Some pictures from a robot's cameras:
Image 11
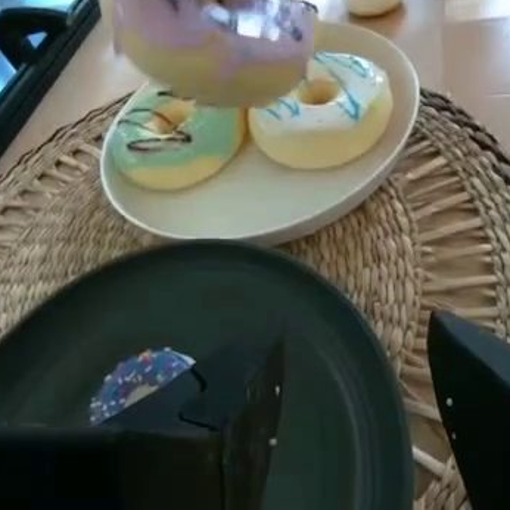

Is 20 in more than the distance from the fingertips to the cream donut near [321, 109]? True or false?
true

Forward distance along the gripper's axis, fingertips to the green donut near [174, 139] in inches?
7.0 in

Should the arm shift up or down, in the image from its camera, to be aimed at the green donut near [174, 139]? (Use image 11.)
up

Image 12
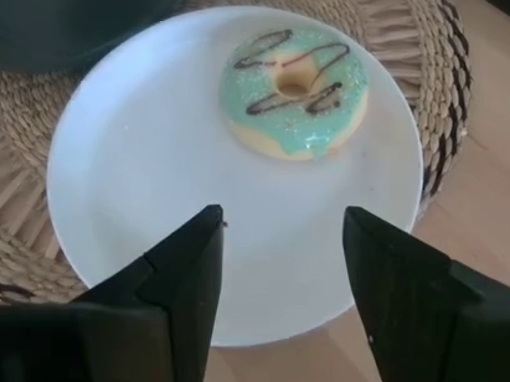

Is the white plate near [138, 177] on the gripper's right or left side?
left

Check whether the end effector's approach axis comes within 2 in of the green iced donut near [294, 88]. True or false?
true

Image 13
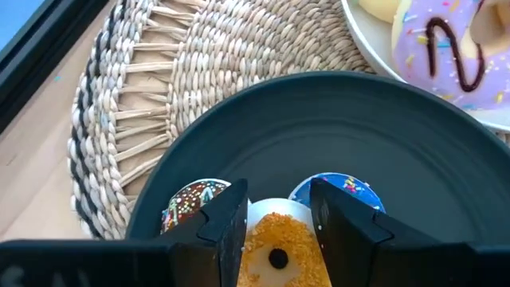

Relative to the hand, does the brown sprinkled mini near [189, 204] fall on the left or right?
left

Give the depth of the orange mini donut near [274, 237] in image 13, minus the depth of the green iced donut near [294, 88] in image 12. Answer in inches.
-5.0 in

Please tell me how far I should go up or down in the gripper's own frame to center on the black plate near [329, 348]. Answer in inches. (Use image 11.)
2.0 in down

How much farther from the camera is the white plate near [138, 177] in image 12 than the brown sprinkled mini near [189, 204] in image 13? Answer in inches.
4.0 in

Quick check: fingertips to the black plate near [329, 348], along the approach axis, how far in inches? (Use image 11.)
3.0 in

